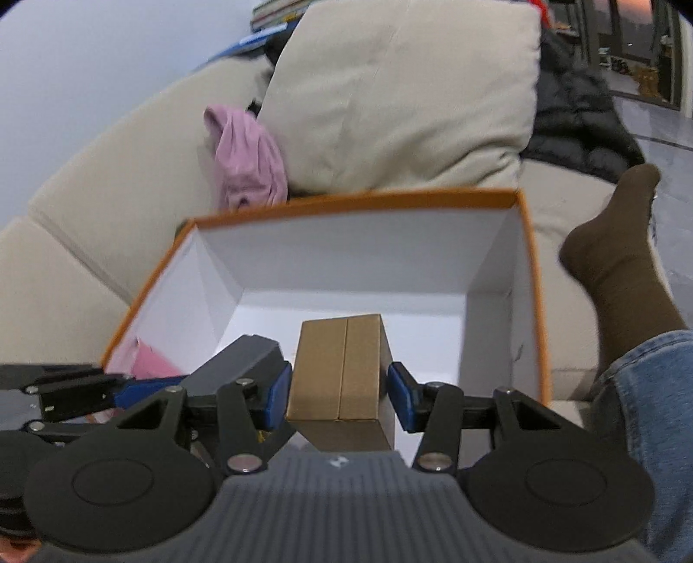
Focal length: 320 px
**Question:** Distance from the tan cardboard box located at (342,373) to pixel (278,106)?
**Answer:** The distance is about 45.2 cm.

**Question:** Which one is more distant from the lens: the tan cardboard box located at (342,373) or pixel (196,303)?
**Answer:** Pixel (196,303) is farther.

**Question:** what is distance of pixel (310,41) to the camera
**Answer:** It's about 41.6 cm away.

